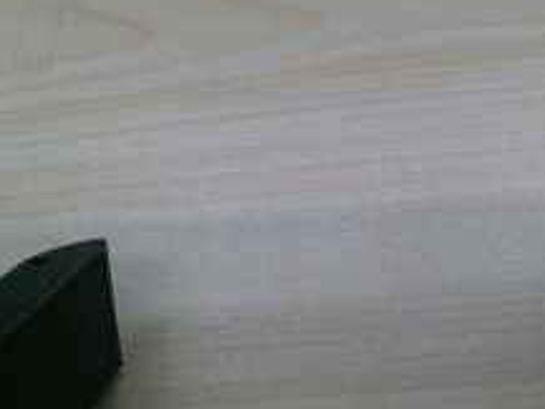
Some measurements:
- what is distance of pixel <76, 359> to the camera
Round it.
- around 8 cm
- Are the camera and pixel <329, 183> more than 5 cm apart? Yes or no?
- yes
- 20 cm — is pixel <301, 147> closer than that to the camera? Yes or no?
- yes
- Estimate the distance between the camera and pixel <54, 349>. Round it.
- around 7 cm
- Camera distance of pixel <324, 6>? Round it.
- around 14 cm
- camera distance: pixel <238, 319> less than pixel <56, 135>? Yes or no?
- yes
- Estimate the true distance between pixel <54, 349> and pixel <238, 319>. Round it.
- around 4 cm
